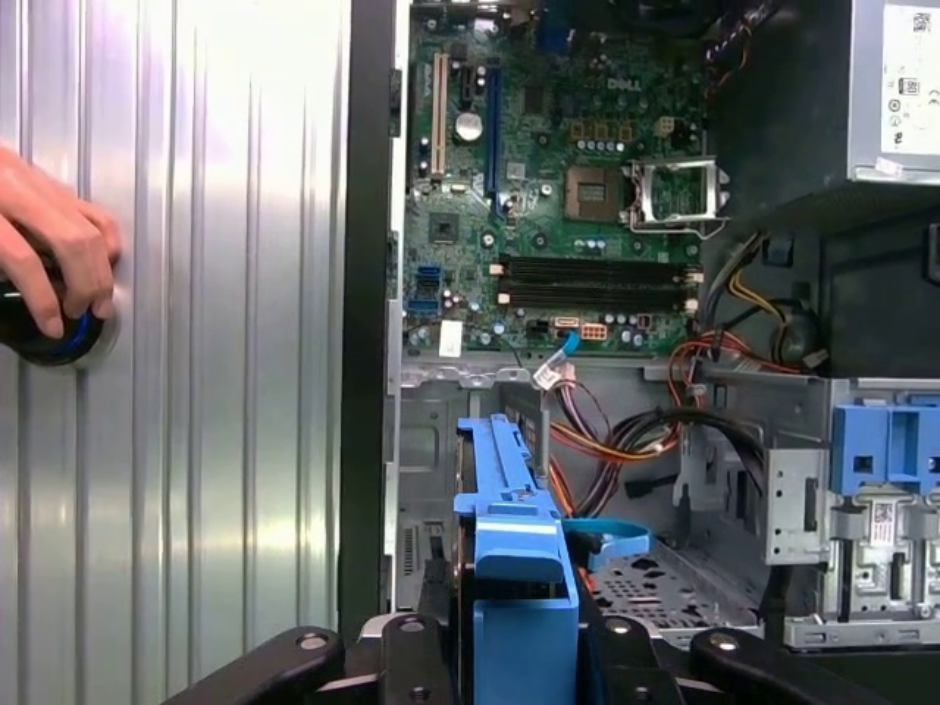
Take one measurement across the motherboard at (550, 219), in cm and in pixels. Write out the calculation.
Physical size: about 22.8 cm
Endpoints: (548, 348), (555, 36)
Size in pixels = sqrt((555 - 548)^2 + (348 - 36)^2) = 312 px
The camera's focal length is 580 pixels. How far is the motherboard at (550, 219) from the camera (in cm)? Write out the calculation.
Depth = focal length * physical size / size in pixels = 580 * 22.8 / 312 = 42.4 cm
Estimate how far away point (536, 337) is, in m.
0.429
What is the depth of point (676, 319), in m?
0.443
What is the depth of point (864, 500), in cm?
30.4
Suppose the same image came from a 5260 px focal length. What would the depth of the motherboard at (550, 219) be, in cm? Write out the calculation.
Depth = focal length * physical size / size in pixels = 5260 * 22.8 / 312 = 384.4 cm
